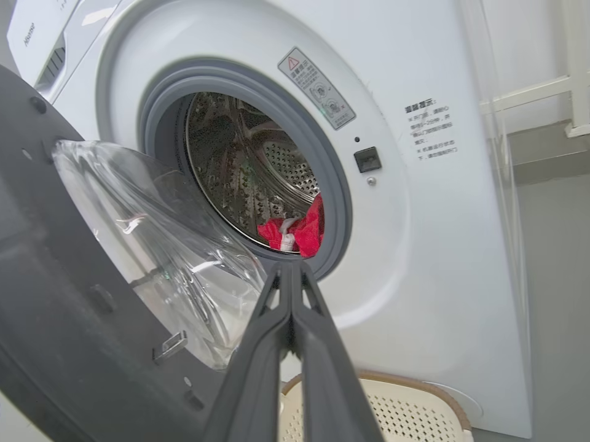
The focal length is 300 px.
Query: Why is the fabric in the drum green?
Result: The fabric in the drum is actually red, with a bit of white.
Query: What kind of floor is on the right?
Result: It is a plain, smooth grey floor.
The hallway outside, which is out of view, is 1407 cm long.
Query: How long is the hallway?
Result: The hallway is 1407 cm long.
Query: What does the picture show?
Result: A gripper points toward an open white front-loading washing machine with red fabric in its drum and a cream perforated basket below.
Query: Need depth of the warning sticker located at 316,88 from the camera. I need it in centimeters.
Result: ~27.5 centimetres.
